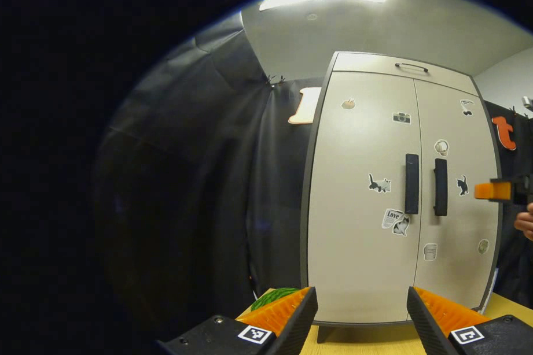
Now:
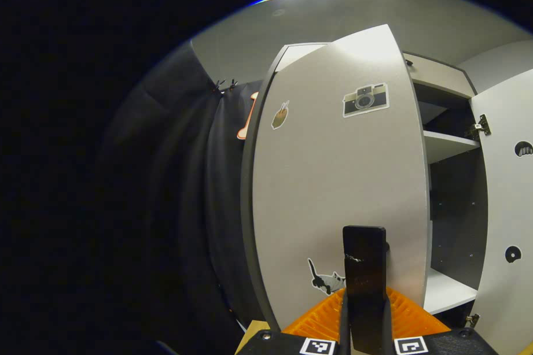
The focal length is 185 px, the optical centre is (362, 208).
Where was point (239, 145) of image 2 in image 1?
[290, 128]
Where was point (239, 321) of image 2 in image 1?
[254, 288]
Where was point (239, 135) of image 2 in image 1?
[291, 120]
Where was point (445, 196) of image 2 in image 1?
hidden
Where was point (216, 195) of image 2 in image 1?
[264, 167]
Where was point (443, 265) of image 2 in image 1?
hidden
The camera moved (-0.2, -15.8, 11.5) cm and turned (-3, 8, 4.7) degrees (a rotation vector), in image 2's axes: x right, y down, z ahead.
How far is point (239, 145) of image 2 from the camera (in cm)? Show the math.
Same point in image 1: (290, 128)
Lens distortion: too large to triangulate
Estimated depth ≈ 59.5 cm
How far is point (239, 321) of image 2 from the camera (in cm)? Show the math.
Same point in image 1: (254, 288)
Lens distortion: too large to triangulate
Estimated depth ≈ 58.9 cm
